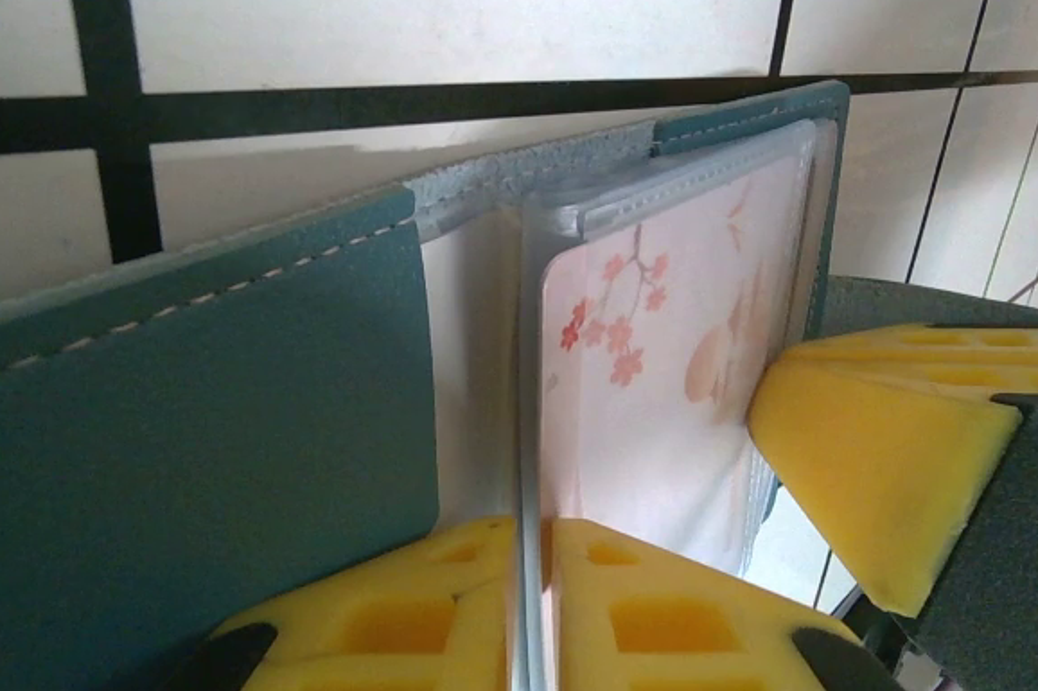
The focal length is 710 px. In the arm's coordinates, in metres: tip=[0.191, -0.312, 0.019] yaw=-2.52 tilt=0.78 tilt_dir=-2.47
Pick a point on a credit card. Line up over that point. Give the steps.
Credit card: pixel (670, 325)
Where the gripper would land: (496, 524)
Error right in the picture: about 0.031 m
Error up in the picture: about 0.022 m
Picture right, in the arm's axes = (cos(yaw), sin(yaw)) = (cos(-2.52), sin(-2.52)) = (-0.813, -0.582)
Picture up, in the arm's axes = (-sin(yaw), cos(yaw)) = (0.582, -0.813)
Move = error right * picture right + error up * picture up = 0.031 * (-0.813, -0.582) + 0.022 * (0.582, -0.813) = (-0.012, -0.036) m
Goal = tip + move = (0.191, -0.312) + (-0.012, -0.036) = (0.179, -0.348) m
Distance to move = sqrt((-0.012)^2 + (-0.036)^2) = 0.038 m
Lined up before moving (within 0.02 m)? 0.038 >= 0.02, so no
